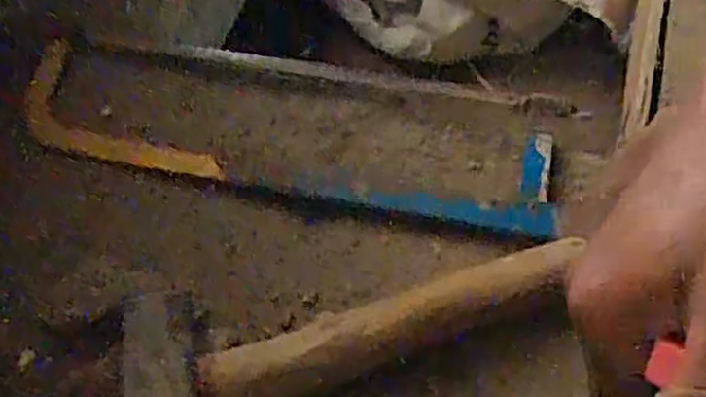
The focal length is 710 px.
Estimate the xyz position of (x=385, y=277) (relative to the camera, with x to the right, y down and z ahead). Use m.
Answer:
(0.020, 0.048, 0.430)

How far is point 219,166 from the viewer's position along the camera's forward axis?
45.2 centimetres

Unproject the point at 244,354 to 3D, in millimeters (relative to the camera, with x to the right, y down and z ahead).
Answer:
(-57, 82, 374)

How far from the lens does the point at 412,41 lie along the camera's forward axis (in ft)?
2.36

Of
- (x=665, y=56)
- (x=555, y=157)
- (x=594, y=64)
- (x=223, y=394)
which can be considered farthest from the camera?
(x=594, y=64)

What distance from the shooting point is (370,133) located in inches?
18.45

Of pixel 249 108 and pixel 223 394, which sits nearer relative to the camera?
pixel 223 394

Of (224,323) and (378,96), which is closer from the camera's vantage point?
(224,323)

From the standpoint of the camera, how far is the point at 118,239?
430mm

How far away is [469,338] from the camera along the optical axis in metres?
0.38

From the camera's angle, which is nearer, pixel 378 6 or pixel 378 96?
pixel 378 96

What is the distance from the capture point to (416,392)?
0.38 m

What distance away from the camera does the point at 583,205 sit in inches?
16.85

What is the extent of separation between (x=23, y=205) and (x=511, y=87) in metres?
0.50

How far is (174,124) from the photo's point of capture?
474mm

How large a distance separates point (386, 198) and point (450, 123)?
74 millimetres

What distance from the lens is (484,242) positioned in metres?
0.43

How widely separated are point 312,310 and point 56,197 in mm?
175

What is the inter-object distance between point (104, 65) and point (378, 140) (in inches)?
7.86

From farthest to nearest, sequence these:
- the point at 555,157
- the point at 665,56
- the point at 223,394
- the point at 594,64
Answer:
the point at 594,64 → the point at 665,56 → the point at 555,157 → the point at 223,394

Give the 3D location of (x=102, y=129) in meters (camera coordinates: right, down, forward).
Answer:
(-0.166, -0.045, 0.473)

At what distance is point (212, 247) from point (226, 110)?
0.10 metres

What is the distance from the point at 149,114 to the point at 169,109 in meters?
0.01
